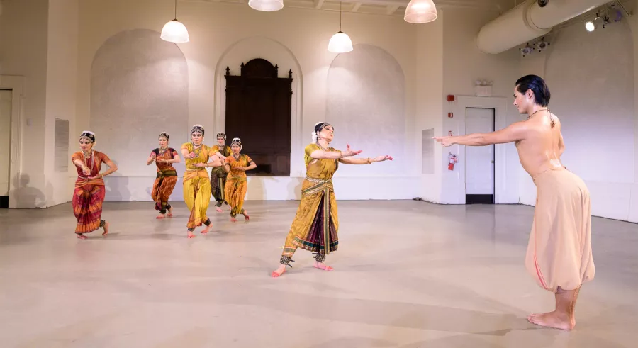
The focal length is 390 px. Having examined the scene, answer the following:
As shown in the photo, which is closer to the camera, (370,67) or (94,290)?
(94,290)

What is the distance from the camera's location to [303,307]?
264 cm

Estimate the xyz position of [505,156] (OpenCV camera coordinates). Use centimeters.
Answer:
(455, -41, 945)

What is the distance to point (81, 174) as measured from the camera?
4.75 metres

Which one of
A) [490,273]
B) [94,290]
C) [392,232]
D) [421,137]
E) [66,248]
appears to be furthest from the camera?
[421,137]

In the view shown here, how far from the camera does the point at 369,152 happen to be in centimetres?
1019

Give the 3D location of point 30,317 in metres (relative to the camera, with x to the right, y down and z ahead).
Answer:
(-1.79, 0.89, 2.40)

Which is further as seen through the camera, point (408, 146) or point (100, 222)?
point (408, 146)

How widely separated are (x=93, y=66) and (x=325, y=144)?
26.2 feet

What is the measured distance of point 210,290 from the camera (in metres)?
2.97

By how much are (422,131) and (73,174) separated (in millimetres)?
8412

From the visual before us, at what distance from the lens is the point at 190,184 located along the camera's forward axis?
5008 millimetres

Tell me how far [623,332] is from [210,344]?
2.43m

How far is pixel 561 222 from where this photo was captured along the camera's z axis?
223cm

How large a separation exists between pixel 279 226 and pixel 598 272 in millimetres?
3982

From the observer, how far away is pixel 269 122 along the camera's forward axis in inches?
378

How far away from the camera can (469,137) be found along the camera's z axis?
2.42 metres

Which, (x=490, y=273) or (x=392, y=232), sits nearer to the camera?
(x=490, y=273)

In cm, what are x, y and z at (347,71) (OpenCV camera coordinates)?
(72, -263, 1002)

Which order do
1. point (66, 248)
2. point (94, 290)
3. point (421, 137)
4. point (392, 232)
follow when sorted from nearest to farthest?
point (94, 290)
point (66, 248)
point (392, 232)
point (421, 137)

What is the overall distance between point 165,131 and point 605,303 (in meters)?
8.86

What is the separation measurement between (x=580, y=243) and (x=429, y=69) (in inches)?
320

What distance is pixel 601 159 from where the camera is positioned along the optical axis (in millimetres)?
7426
